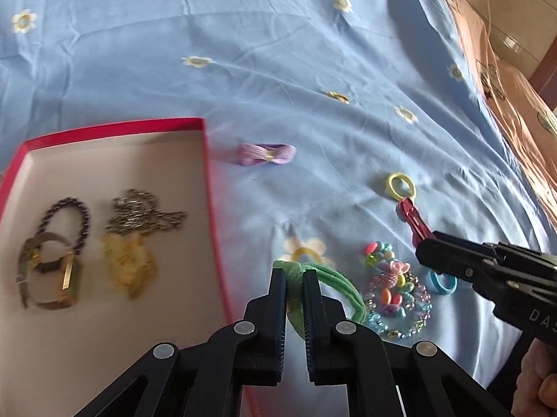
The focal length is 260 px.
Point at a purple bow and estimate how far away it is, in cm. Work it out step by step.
Pixel: (251, 154)
Opposite edges: (238, 154), (294, 154)
Size in the image = 294 - 238 = 56 px
Real size: about 5.1 cm
Depth = focal length * real size / size in the image = 260 * 5.1 / 56 = 23.7 cm
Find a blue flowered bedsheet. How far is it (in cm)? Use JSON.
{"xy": [237, 29], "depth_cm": 34.7}
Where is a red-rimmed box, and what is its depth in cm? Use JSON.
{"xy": [93, 346], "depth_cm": 11.7}
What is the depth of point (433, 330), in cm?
17.8
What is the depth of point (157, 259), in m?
0.17
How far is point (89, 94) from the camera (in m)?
0.23
